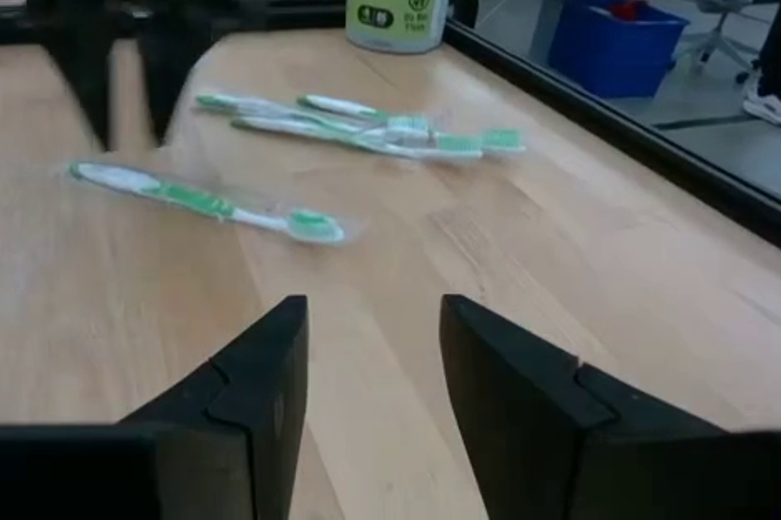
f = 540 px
(1) Lateral offset, tool tip to the toothbrush located at [313, 228]?
Solution: left: 1.5 centimetres
(2) How far should I advance the hand so its fingertips are level with the toothbrush located at [313, 228]?
Solution: 18.9 centimetres
